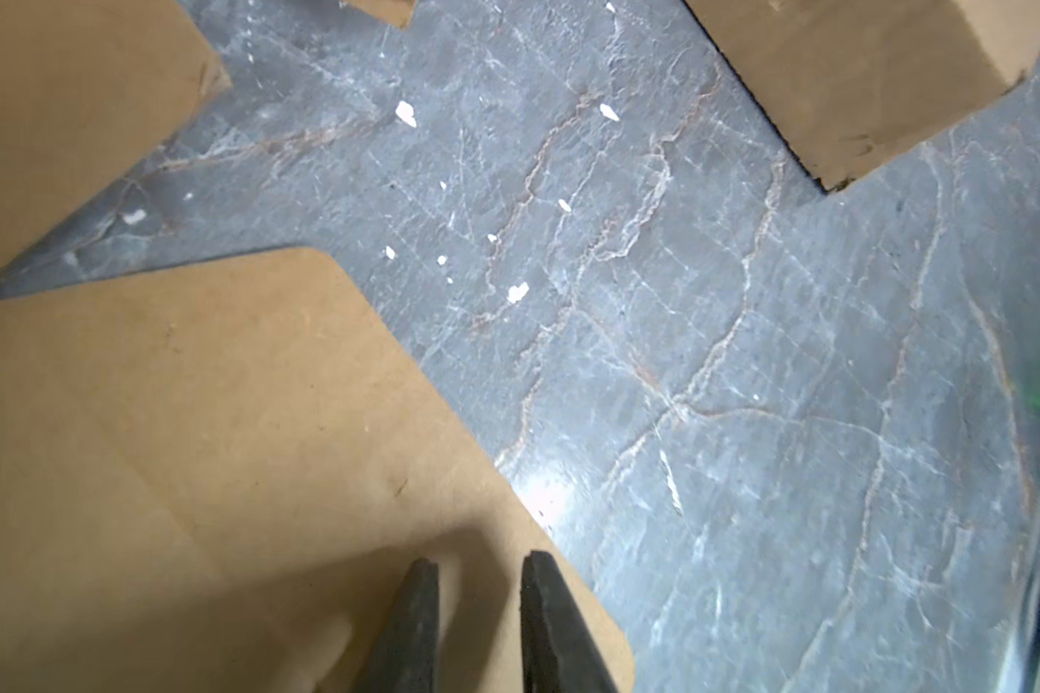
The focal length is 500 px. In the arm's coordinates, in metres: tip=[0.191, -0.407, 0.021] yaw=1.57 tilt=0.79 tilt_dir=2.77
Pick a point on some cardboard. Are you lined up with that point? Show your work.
Cardboard: pixel (875, 1)
Where the gripper would land if it went straight down: (476, 596)
Error right in the picture: about 0.097 m
Error up in the picture: about 0.127 m
Picture right, in the arm's axes = (cos(yaw), sin(yaw)) = (cos(1.57), sin(1.57)) = (0.001, 1.000)
Picture up, in the arm's axes = (-sin(yaw), cos(yaw)) = (-1.000, 0.001)
Move = error right * picture right + error up * picture up = 0.097 * (0.001, 1.000) + 0.127 * (-1.000, 0.001) = (-0.127, 0.097) m
New position = tip + move = (0.191, -0.407) + (-0.127, 0.097) = (0.064, -0.310) m
Length of the move = sqrt((-0.127)^2 + 0.097^2) = 0.160 m
Lined up (within 0.02 m)? 0.160 >= 0.02, so no
